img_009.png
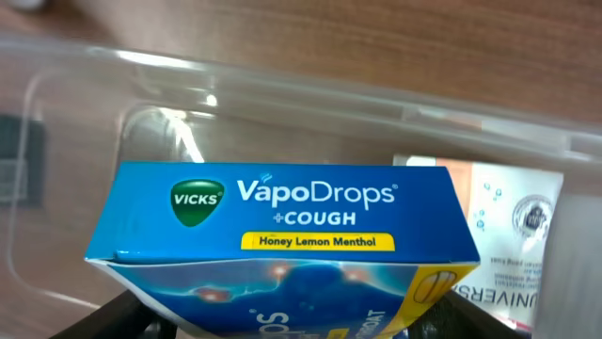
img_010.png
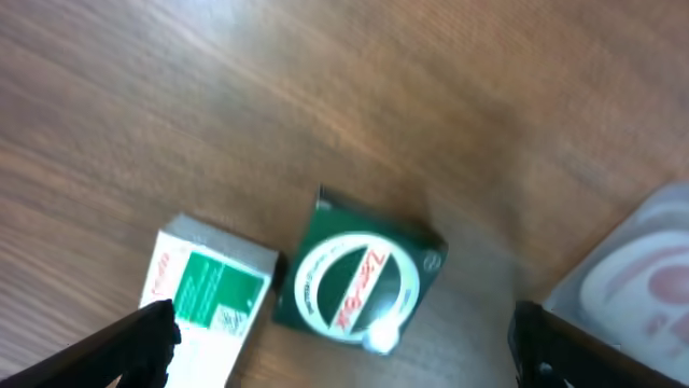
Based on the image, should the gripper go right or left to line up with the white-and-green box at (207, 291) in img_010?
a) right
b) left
b
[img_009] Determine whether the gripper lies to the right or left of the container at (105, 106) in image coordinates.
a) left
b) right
b
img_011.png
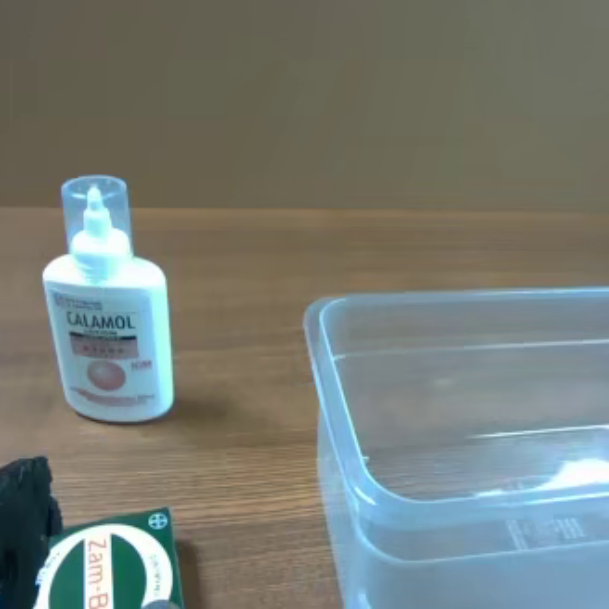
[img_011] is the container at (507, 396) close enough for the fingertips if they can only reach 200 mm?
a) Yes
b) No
b
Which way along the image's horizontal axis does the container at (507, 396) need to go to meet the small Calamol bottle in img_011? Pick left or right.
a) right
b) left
b
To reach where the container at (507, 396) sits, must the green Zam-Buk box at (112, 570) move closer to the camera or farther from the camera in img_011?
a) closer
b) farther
b
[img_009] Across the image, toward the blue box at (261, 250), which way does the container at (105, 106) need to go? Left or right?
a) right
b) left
a
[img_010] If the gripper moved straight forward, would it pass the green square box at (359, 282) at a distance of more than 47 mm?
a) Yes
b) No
b
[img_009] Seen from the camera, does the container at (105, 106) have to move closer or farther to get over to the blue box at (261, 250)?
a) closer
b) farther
a
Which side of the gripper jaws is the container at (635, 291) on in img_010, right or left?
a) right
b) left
a
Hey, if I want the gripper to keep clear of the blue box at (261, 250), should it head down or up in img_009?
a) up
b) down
b
